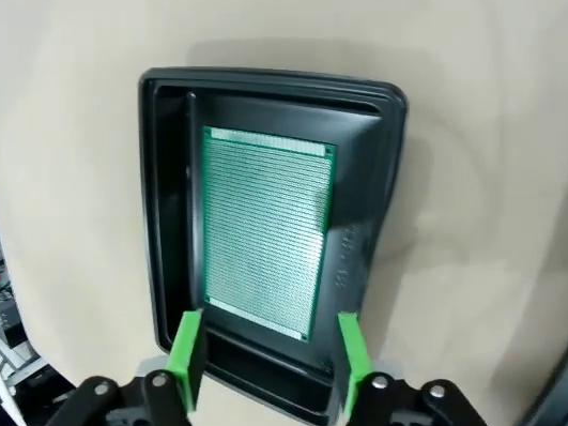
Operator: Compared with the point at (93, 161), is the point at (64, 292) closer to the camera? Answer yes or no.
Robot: no
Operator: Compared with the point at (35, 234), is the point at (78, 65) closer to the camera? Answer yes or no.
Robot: yes
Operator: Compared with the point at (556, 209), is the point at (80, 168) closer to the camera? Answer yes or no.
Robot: no
